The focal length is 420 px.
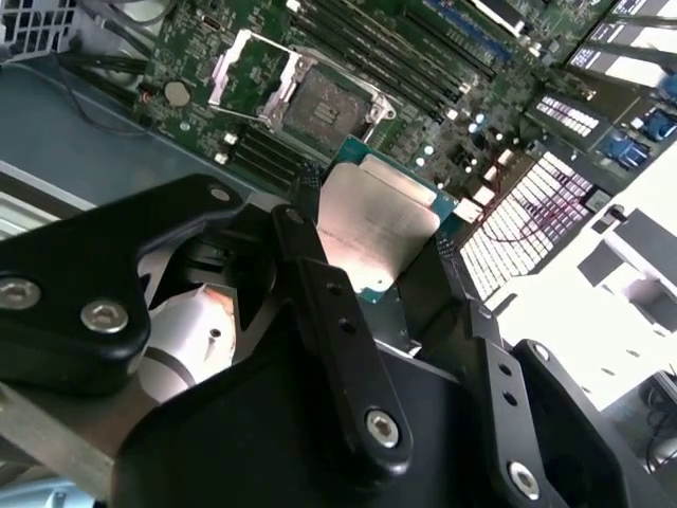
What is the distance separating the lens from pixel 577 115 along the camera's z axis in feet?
0.944

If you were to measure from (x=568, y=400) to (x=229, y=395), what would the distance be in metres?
0.077

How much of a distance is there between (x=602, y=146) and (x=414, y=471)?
266mm

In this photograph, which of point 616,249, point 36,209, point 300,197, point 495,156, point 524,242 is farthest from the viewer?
point 616,249

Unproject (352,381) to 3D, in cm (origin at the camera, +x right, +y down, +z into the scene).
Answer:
(0.3, 2.1, 6.7)

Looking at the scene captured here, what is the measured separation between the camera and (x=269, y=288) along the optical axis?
101 millimetres

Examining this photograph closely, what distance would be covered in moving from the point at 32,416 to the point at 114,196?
237mm

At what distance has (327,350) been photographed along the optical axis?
0.071m

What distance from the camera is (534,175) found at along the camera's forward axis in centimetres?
33.4

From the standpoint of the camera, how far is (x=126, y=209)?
85 millimetres

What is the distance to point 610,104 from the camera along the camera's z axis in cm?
26.3

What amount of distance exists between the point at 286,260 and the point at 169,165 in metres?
0.282

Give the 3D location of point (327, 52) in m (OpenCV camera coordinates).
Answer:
(-0.007, -0.158, 0.331)

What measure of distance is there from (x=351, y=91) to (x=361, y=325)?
30.3 centimetres

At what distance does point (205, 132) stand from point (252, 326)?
1.009ft

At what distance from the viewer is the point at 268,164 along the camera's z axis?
0.377 meters

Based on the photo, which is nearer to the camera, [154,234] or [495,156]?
[154,234]

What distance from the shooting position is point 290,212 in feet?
0.366

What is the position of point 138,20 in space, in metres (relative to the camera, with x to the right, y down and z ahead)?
(-0.159, -0.185, 0.332)

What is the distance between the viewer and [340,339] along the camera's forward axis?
7.4 centimetres

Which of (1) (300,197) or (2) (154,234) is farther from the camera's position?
(1) (300,197)

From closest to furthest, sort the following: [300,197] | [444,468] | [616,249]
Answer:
[444,468], [300,197], [616,249]

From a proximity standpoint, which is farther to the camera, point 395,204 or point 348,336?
point 395,204
